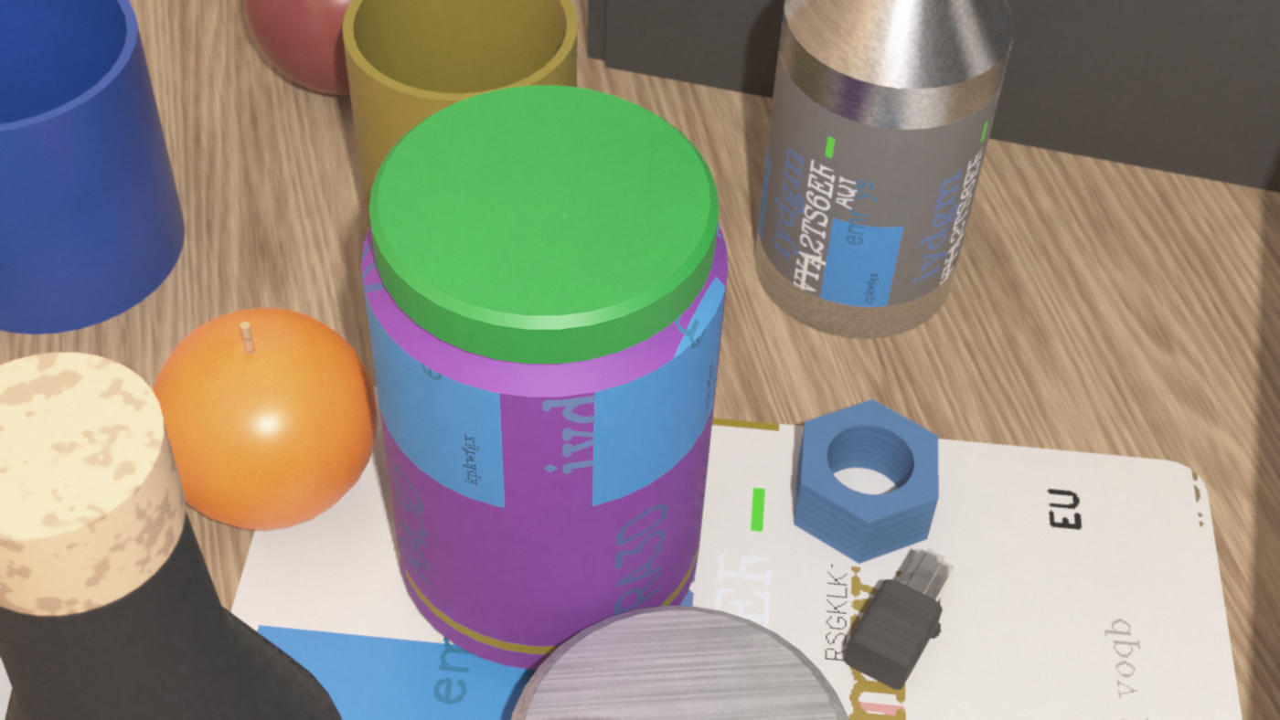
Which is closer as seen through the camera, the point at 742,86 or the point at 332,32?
the point at 332,32

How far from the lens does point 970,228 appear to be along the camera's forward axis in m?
0.58

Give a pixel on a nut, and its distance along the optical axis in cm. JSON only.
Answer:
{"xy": [881, 453], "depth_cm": 50.2}

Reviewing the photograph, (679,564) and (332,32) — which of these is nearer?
(679,564)

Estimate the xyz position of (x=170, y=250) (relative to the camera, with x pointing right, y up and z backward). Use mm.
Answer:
(-150, 35, -549)

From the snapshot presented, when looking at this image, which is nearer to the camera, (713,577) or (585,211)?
(585,211)

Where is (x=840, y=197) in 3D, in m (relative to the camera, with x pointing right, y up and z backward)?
(0.059, 0.047, -0.501)

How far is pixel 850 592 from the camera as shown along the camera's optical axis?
0.48 metres

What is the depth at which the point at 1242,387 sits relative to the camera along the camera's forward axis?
0.54 meters

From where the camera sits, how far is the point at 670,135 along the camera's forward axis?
39.4cm

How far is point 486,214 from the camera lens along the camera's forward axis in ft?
1.23

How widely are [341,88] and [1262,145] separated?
314 millimetres

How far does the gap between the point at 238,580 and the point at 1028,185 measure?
0.976ft

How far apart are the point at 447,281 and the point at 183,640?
0.14 m

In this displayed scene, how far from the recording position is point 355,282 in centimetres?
55.2

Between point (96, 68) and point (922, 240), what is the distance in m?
0.27

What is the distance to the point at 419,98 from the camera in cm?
47.6

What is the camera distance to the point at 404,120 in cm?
48.4

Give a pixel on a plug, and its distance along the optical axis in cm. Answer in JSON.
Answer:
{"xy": [900, 620], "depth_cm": 46.0}
